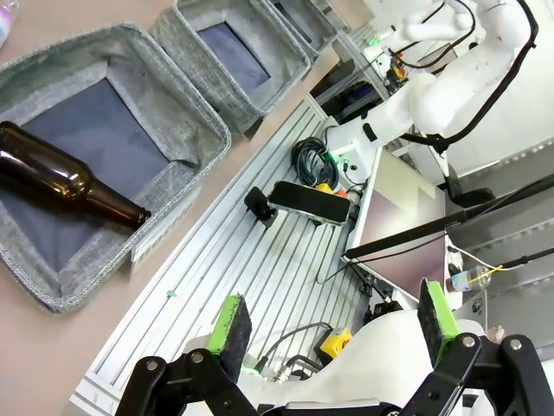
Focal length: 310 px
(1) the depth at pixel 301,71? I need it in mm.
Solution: 570 millimeters
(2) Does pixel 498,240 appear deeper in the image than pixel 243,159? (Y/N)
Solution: Y
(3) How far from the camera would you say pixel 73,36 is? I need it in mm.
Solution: 250 millimeters
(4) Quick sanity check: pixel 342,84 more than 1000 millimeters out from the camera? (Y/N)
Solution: Y
